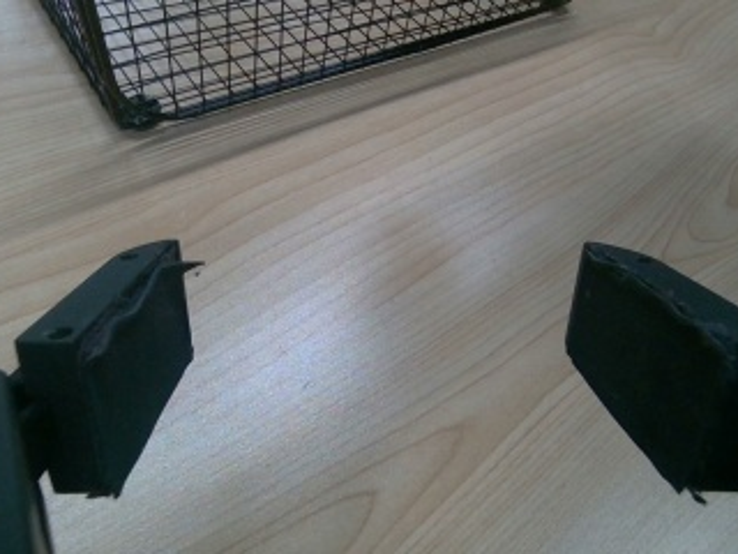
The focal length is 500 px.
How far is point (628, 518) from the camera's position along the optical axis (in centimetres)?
17.5

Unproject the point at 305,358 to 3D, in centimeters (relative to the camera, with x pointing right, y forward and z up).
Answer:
(-2.3, 18.1, -3.0)

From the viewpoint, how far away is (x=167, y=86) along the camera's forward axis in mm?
238

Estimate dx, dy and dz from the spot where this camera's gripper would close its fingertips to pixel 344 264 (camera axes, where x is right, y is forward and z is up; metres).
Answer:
(-0.010, 0.098, 0.001)

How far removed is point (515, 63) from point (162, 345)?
290 millimetres

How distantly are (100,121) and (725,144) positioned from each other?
34.6 cm

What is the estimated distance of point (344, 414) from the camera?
0.174 meters

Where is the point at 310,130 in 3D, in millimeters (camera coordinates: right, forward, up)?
(-29, 243, 71)

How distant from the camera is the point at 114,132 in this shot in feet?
0.713

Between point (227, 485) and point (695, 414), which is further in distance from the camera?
point (227, 485)

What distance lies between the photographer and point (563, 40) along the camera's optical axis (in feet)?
1.099

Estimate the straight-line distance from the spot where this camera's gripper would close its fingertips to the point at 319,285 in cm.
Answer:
9.3

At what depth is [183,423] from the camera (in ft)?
0.528

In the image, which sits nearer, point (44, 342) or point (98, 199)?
point (44, 342)

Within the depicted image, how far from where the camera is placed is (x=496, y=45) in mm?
316

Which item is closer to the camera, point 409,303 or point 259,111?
point 409,303

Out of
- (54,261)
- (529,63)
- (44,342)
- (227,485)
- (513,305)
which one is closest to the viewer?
(44,342)

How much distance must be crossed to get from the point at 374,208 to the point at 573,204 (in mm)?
103

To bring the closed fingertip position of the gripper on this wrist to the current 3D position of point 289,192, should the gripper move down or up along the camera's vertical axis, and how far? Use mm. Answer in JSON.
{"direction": "up", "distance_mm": 33}

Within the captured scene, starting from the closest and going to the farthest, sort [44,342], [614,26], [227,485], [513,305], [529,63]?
[44,342], [227,485], [513,305], [529,63], [614,26]

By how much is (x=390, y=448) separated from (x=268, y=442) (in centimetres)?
4.1

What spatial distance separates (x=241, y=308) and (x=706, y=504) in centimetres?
18.3

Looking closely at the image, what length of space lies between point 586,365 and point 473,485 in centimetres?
8.8

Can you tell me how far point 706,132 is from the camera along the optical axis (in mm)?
310

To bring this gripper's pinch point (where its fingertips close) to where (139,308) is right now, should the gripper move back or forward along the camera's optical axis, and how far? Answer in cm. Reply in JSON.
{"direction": "back", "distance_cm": 2.6}

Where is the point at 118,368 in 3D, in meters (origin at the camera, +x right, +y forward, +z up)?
(-0.039, 0.076, -0.014)

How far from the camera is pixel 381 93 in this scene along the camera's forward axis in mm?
268
